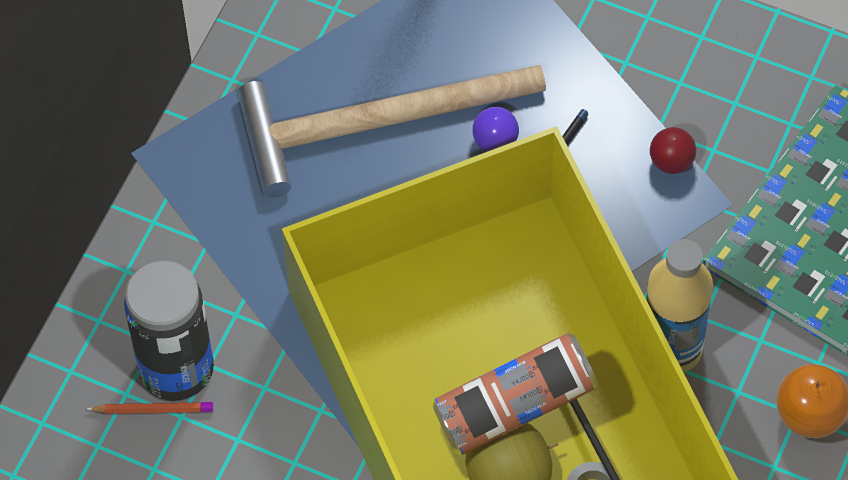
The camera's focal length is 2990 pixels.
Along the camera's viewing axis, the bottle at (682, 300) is 2.53 metres out.
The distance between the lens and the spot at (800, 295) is 2.66 metres.
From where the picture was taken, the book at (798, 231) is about 2.69 metres away.
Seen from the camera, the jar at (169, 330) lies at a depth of 2.52 metres.
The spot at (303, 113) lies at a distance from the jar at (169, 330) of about 0.34 metres.
